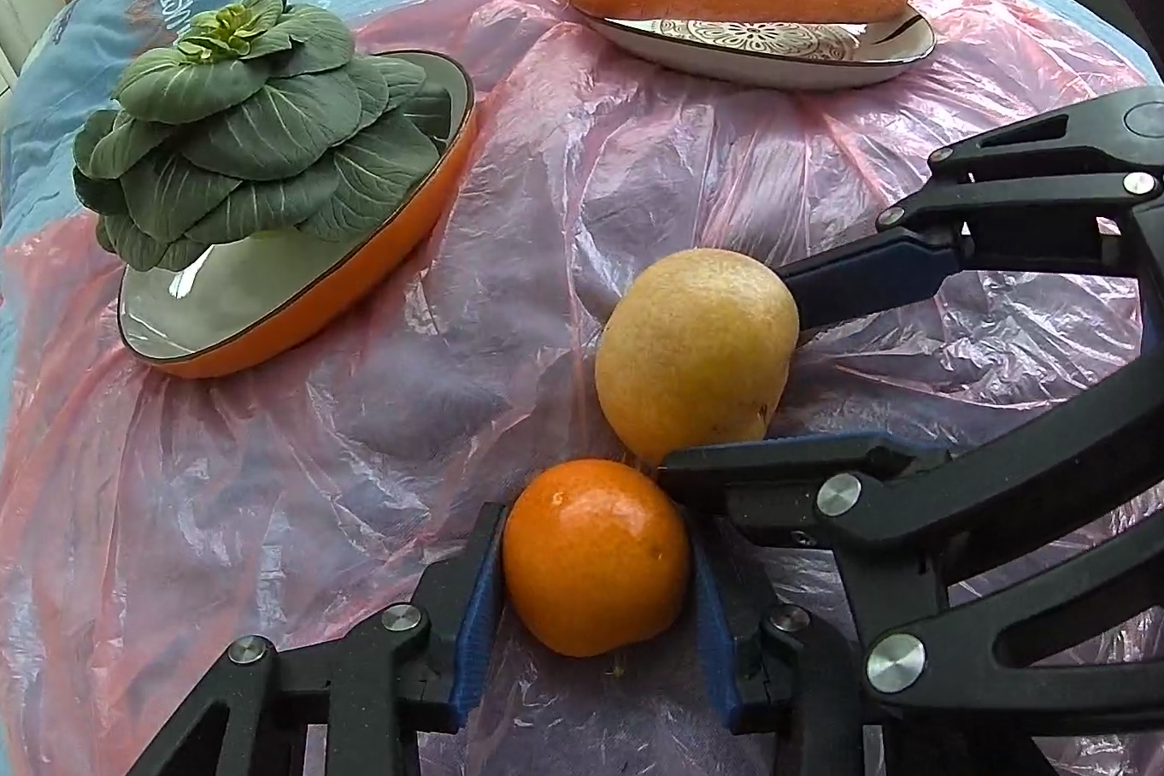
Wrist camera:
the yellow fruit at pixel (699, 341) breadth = 0.04 metres.
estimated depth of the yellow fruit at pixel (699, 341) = 0.10 metres.
